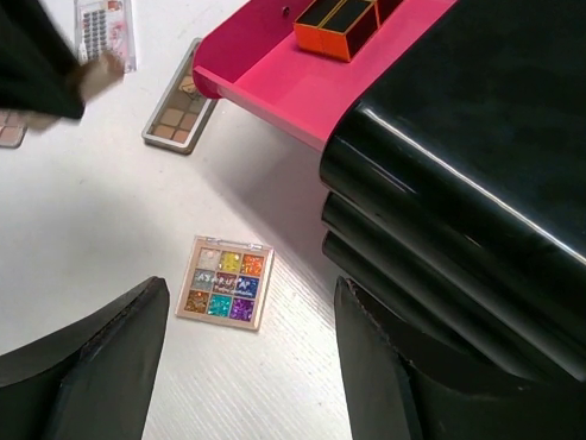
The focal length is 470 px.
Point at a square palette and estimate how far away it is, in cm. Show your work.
Pixel: (228, 272)
Edge pixels: (216, 324), (233, 242)
Size in the image = sqrt((233 - 216)**2 + (324 - 242)**2) = 84 px
Physical size ~ 7.1 cm
Depth = focal length * physical size / size in the image = 470 * 7.1 / 84 = 39.7 cm
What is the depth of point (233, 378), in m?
0.36
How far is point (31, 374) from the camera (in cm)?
7.3
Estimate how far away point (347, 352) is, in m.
0.13
